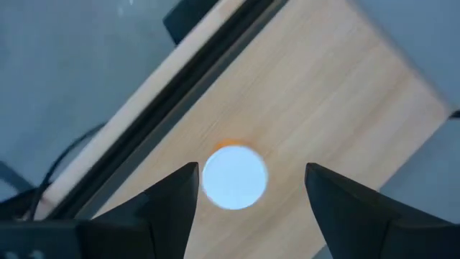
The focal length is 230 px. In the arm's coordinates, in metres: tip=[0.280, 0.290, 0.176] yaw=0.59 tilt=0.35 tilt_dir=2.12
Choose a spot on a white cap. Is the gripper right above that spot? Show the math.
White cap: at (235, 175)
Going straight down, the gripper lands at: (245, 159)
Gap right in the image ≈ -0.006 m
Gap up in the image ≈ -0.011 m
Image right, in the arm's axes = (cos(yaw), sin(yaw)) = (cos(0.59), sin(0.59)) = (0.831, 0.556)
Image up, in the arm's axes = (-sin(yaw), cos(yaw)) = (-0.556, 0.831)
Move = gap right · image right + gap up · image up = -0.006 · (0.831, 0.556) + (-0.011) · (-0.556, 0.831) = (0.001, -0.012) m
Target = tip + move = (0.280, 0.290) + (0.001, -0.012) = (0.281, 0.278) m
Distance to move = √(0.001² + (-0.012)²) = 0.012 m
Lined up (within 0.02 m)? 0.012 < 0.02, so yes
